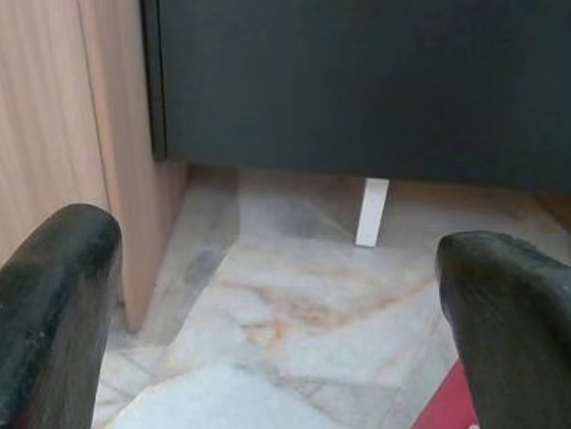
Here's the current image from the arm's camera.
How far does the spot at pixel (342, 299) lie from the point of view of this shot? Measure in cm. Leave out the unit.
101.9
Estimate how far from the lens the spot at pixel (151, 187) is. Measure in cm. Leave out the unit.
91.3
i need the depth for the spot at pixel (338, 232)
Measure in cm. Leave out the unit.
116.3
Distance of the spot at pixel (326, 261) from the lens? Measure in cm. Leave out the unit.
109.1
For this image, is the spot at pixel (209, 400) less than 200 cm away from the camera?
Yes.
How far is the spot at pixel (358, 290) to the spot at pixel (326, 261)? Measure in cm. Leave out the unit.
8.7
